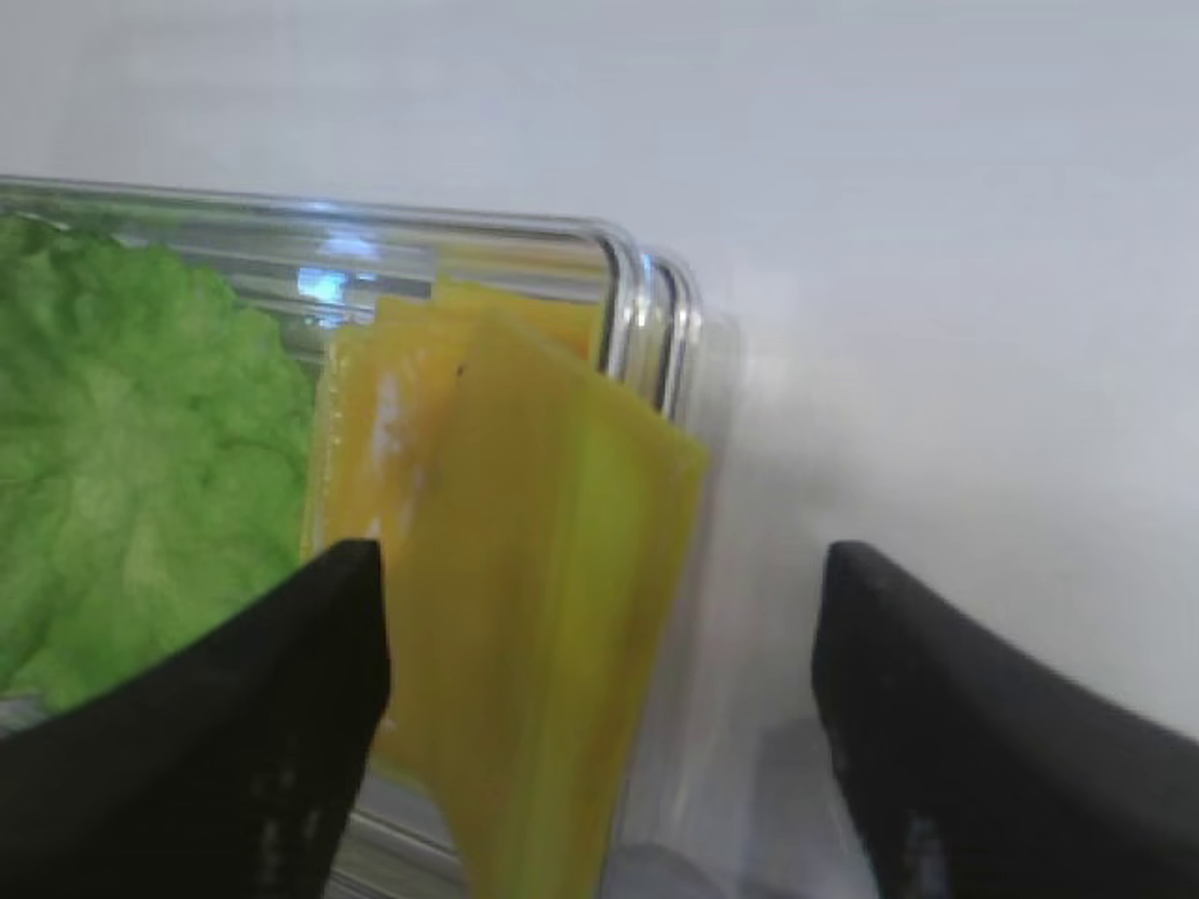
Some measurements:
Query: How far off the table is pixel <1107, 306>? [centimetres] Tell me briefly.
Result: Its height is 0.0 cm.
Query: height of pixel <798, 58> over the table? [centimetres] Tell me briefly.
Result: Its height is 0.0 cm.
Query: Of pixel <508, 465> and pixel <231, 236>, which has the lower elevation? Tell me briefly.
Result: Pixel <231, 236> is lower.
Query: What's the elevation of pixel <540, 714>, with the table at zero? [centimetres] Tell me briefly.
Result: It's 6.8 cm up.
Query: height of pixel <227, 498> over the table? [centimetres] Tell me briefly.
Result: It's 3.2 cm up.
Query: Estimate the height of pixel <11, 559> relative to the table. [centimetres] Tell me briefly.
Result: It's 4.4 cm up.
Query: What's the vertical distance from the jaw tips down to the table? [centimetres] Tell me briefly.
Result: The drop is 7.9 cm.
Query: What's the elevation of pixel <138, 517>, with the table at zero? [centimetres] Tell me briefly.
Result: Its height is 3.5 cm.
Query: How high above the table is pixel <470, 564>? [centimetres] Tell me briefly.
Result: It's 5.9 cm up.
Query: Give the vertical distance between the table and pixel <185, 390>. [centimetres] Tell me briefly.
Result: It's 3.5 cm up.
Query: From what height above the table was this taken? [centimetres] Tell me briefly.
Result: The camera is at 19.0 cm.
